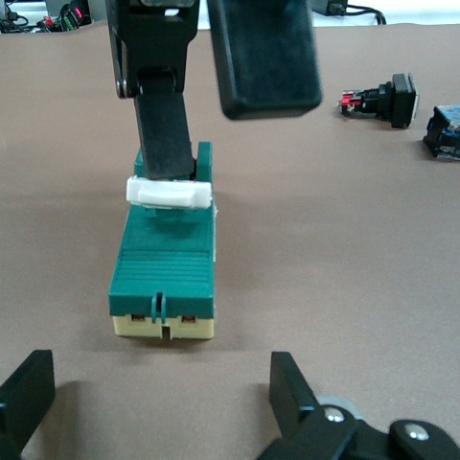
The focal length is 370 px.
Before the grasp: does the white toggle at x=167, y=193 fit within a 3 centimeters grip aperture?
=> Yes
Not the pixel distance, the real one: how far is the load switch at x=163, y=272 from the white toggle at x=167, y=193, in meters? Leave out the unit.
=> 0.036
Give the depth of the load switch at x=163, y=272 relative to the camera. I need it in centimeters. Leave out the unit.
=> 15.7
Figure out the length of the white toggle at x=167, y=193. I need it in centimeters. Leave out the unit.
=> 3.9
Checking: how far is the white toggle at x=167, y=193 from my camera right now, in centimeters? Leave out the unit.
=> 16.7
